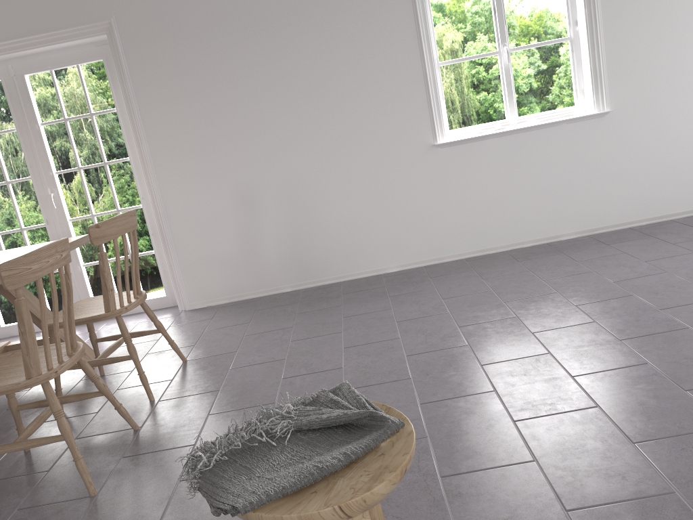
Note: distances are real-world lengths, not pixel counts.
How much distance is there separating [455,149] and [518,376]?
86.6 inches

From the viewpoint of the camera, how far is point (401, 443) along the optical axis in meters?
1.23

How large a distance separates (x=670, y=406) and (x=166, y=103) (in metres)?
3.54

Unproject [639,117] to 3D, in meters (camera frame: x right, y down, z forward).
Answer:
(2.06, -1.00, 4.21)

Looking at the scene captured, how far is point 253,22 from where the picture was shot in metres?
4.05

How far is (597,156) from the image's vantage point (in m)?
4.27

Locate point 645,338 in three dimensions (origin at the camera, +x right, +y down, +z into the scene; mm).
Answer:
(1278, 337, 2562)

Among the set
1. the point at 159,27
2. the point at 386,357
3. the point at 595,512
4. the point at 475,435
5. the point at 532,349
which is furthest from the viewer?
the point at 159,27

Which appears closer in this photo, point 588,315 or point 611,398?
point 611,398

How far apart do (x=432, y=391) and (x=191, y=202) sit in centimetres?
255

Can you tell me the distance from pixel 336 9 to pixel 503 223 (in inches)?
74.6

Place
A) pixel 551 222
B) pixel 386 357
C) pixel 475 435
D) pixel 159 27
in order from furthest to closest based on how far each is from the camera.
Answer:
1. pixel 551 222
2. pixel 159 27
3. pixel 386 357
4. pixel 475 435

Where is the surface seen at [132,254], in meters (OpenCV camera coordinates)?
(-1.09, -0.03, 3.05)

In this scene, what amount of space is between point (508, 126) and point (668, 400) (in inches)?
108

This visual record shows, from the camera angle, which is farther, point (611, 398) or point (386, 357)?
point (386, 357)

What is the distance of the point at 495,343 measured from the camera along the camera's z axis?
9.23 ft

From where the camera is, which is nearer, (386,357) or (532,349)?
(532,349)

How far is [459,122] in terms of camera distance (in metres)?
4.41

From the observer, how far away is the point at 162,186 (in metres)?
4.29

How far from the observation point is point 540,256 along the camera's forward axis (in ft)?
13.4

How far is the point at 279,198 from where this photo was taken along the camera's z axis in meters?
4.31

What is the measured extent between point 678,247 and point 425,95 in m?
1.90

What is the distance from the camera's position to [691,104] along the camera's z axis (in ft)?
13.8
